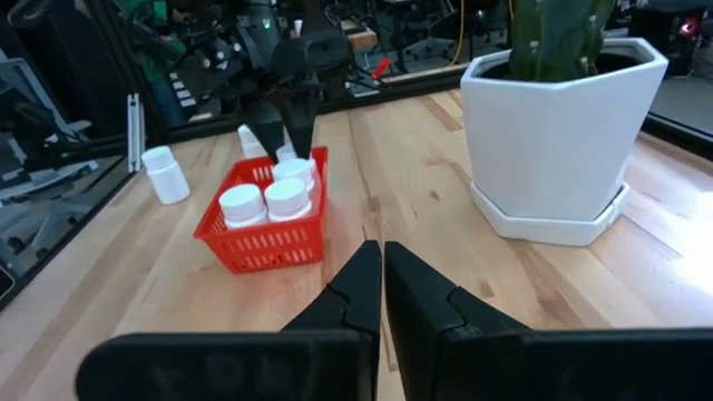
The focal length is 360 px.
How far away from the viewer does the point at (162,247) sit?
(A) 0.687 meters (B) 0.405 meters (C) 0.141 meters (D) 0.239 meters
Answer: B
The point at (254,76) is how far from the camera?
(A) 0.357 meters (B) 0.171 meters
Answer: A
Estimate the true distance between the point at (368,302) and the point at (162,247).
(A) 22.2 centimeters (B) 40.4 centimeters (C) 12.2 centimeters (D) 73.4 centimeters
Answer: B
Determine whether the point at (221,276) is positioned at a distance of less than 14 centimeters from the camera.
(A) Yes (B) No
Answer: B
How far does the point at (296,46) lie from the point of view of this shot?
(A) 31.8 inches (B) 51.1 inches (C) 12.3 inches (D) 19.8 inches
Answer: C
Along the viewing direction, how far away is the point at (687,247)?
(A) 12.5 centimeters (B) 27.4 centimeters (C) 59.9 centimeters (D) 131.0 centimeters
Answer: B
